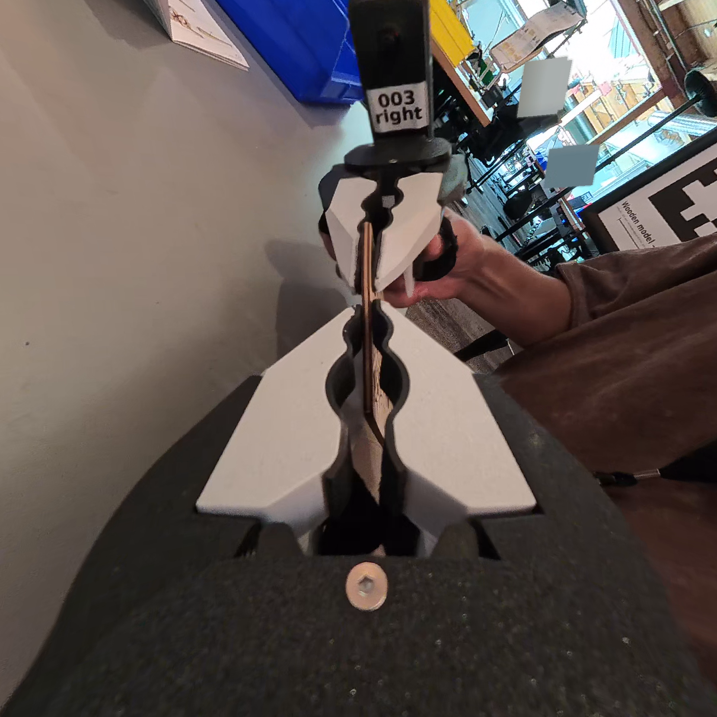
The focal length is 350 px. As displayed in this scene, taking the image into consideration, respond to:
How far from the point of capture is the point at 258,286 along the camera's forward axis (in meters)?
0.241

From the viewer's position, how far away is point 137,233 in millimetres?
197

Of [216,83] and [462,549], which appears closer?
[462,549]

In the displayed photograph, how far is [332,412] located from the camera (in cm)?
8.4

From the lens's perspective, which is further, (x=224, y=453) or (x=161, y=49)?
(x=161, y=49)

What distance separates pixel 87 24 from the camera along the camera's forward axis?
0.242 meters

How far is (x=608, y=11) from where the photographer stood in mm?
4467

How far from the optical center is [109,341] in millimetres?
165

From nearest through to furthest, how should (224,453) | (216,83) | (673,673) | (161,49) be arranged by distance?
(673,673) → (224,453) → (161,49) → (216,83)

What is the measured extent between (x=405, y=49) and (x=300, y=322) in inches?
7.03

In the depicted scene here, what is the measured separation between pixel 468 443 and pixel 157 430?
143 millimetres

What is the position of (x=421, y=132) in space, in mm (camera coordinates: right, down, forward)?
(45, -161, 240)

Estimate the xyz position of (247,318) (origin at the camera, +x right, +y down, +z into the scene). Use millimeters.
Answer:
(-70, -26, 224)

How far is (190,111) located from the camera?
277 mm

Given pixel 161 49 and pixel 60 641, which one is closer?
pixel 60 641

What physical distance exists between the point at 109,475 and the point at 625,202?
748 millimetres

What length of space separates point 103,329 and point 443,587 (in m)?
0.178

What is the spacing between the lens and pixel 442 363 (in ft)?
0.329

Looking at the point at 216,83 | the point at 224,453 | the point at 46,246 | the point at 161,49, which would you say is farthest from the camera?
the point at 216,83

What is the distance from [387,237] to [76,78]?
229 millimetres

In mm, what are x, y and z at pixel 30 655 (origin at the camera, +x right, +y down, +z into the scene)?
(-98, 88, 112)

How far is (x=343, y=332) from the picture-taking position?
0.379ft

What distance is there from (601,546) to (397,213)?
16.1 cm
